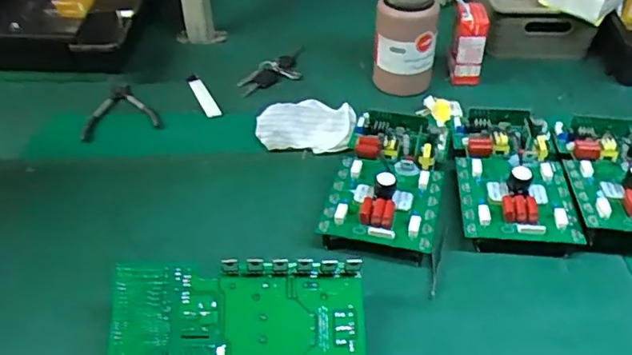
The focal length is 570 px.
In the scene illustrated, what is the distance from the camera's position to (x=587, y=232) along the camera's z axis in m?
0.594

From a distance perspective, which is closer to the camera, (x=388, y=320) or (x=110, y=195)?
(x=388, y=320)

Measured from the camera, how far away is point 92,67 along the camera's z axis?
0.855 meters

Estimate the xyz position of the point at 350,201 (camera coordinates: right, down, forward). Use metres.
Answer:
(0.038, 0.027, 0.641)

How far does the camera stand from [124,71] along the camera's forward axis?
86.9 cm

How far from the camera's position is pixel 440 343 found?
532mm

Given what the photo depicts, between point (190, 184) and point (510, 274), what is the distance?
39.2cm

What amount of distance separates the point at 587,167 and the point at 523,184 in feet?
0.336

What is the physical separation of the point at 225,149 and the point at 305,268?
11.35 inches

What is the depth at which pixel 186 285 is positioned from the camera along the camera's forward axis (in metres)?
0.525

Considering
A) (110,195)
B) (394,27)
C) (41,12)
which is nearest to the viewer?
(110,195)

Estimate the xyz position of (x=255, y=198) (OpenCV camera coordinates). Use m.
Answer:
(-0.073, 0.026, 0.686)

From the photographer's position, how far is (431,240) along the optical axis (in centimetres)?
61.3

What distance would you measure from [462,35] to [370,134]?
0.712 feet

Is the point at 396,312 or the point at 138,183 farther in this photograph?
the point at 138,183

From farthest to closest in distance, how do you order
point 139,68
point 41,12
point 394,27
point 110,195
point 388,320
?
point 41,12
point 139,68
point 394,27
point 110,195
point 388,320

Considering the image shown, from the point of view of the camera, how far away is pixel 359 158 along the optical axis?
0.697 m

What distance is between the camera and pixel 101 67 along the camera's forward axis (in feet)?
2.825

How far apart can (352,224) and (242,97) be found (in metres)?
0.314

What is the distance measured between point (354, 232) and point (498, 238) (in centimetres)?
15.6

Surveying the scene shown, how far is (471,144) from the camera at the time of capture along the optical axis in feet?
2.319

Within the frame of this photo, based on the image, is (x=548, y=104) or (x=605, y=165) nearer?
(x=605, y=165)

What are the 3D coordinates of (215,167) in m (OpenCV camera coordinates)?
(-0.128, -0.013, 0.728)
